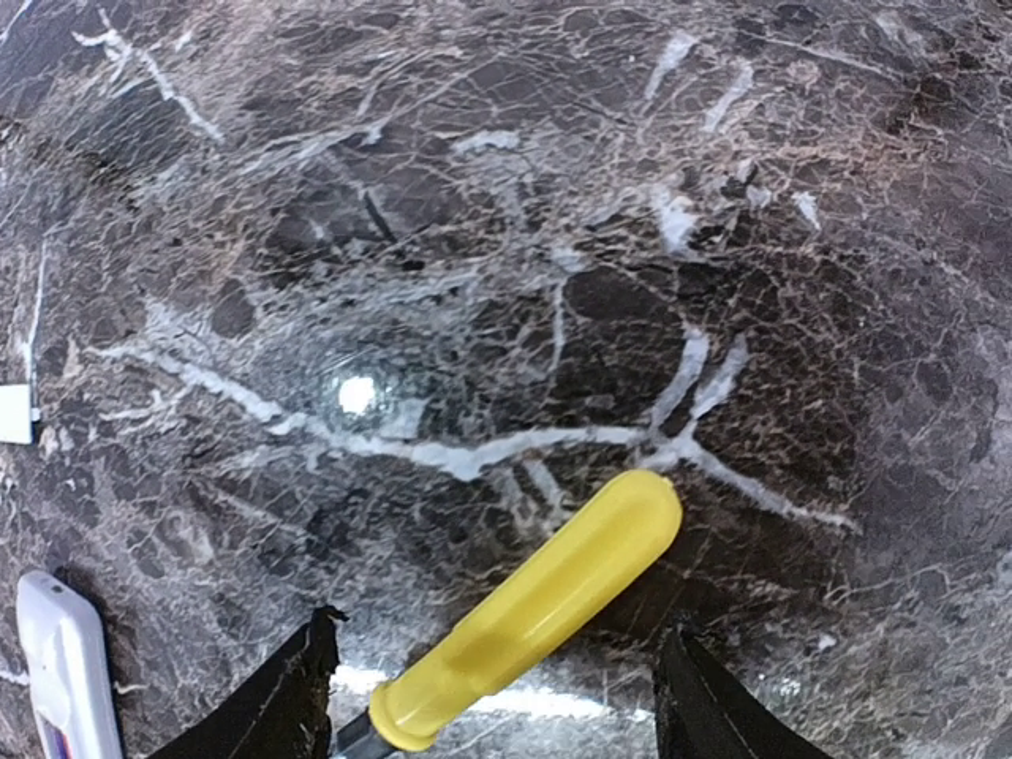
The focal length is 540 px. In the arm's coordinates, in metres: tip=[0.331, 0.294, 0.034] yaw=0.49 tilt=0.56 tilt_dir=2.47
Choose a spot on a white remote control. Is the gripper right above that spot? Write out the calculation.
White remote control: at (57, 623)
Spot straight below the gripper: (497, 648)
Gap right in the image ~ -0.157 m
Gap up in the image ~ -0.029 m (as if seen from straight overhead; perspective puts the point's pixel above the landing spot)
Image right, in the arm's axes = (cos(yaw), sin(yaw)) = (cos(0.49), sin(0.49)) = (0.882, 0.471)
Image up, in the arm's axes = (-sin(yaw), cos(yaw)) = (-0.471, 0.882)
Move = gap right * image right + gap up * image up = -0.157 * (0.882, 0.471) + (-0.029) * (-0.471, 0.882) = (-0.125, -0.100) m
Goal = tip + move = (0.331, 0.294) + (-0.125, -0.100) = (0.206, 0.194) m
Distance to move = sqrt((-0.125)**2 + (-0.100)**2) = 0.160 m
Lined up (within 0.02 m)? 0.160 >= 0.02, so no
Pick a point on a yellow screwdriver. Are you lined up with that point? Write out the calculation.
Yellow screwdriver: at (617, 536)
Spot straight below the gripper: (497, 648)
Gap right in the image ~ 0.022 m
Gap up in the image ~ 0.024 m
Image right, in the arm's axes = (cos(yaw), sin(yaw)) = (cos(0.49), sin(0.49)) = (0.882, 0.471)
Image up, in the arm's axes = (-sin(yaw), cos(yaw)) = (-0.471, 0.882)
Move = gap right * image right + gap up * image up = 0.022 * (0.882, 0.471) + 0.024 * (-0.471, 0.882) = (0.008, 0.032) m
Goal = tip + move = (0.331, 0.294) + (0.008, 0.032) = (0.339, 0.326) m
Distance to move = sqrt(0.008**2 + 0.032**2) = 0.033 m
Lined up (within 0.02 m)? 0.033 >= 0.02, so no
